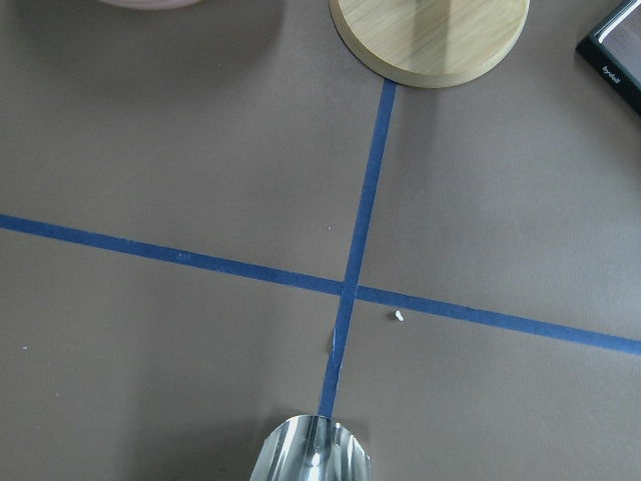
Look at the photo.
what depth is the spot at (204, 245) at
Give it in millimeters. It's roughly 329 mm from the lens.
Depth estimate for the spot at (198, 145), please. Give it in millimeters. Its depth is about 335 mm.
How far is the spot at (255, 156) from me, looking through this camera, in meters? The spot at (255, 156) sits about 0.34 m away.
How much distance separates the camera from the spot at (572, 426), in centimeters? 32 cm, roughly.
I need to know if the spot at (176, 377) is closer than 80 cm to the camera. Yes.
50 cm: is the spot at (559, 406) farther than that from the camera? No.
